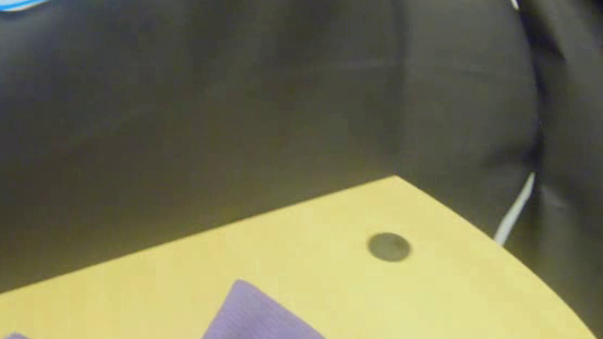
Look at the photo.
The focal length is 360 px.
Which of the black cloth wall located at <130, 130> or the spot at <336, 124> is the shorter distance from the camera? the black cloth wall located at <130, 130>
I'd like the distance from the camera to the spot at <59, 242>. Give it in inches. 13.8in
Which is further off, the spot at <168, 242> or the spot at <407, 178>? the spot at <407, 178>
